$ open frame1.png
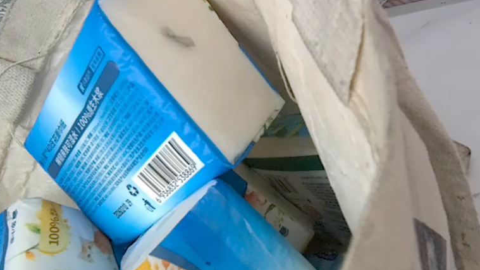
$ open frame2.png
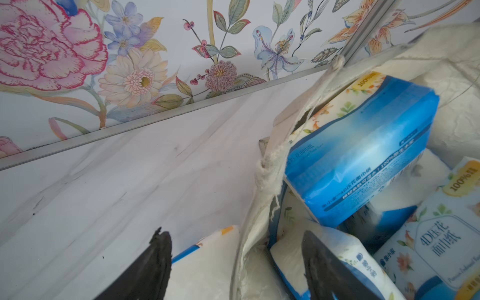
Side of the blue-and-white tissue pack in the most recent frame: right.
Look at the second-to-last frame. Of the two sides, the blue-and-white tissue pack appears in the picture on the left.
